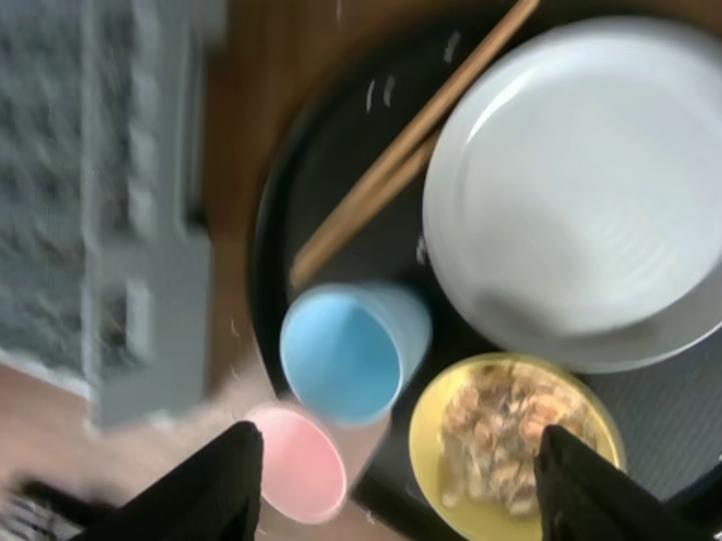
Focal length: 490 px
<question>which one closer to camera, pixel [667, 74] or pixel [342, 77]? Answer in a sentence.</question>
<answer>Of pixel [667, 74] and pixel [342, 77], the one in front from the camera's view is pixel [667, 74].</answer>
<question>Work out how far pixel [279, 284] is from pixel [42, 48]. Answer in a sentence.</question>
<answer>A straight line from pixel [279, 284] to pixel [42, 48] would be 317 mm long.</answer>
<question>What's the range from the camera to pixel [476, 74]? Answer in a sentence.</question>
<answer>Relative to the camera, pixel [476, 74] sits at a depth of 281 mm.</answer>
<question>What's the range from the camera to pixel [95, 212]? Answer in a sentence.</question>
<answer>The range from the camera to pixel [95, 212] is 330 mm.</answer>
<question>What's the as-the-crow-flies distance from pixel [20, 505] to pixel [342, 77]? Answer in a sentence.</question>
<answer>Measured point to point, pixel [20, 505] and pixel [342, 77] are 597 mm apart.</answer>
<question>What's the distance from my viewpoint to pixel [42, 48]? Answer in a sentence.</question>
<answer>The image puts pixel [42, 48] at a depth of 460 mm.</answer>
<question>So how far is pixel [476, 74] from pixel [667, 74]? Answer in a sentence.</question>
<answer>As the crow flies, pixel [476, 74] to pixel [667, 74] is 101 mm.</answer>
